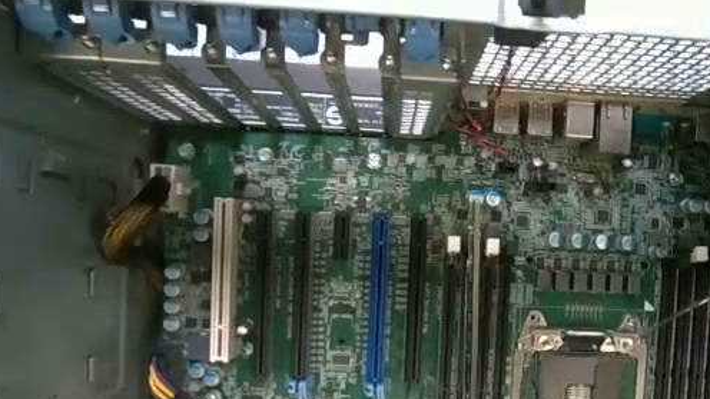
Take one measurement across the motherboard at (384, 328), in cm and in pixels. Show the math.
Physical span: about 28.1 cm
Endpoints: (159, 338), (662, 316)
Span in pixels = sqrt((662 - 159)^2 + (338 - 316)^2) = 503 px
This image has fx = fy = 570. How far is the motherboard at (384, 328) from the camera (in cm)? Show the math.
Depth = focal length * physical span / span in pixels = 570 * 28.1 / 503 = 31.8 cm
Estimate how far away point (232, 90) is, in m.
0.230
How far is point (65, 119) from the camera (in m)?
0.221
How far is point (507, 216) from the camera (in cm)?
31.5
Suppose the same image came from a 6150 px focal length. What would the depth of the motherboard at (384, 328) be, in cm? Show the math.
Depth = focal length * physical span / span in pixels = 6150 * 28.1 / 503 = 343.6 cm
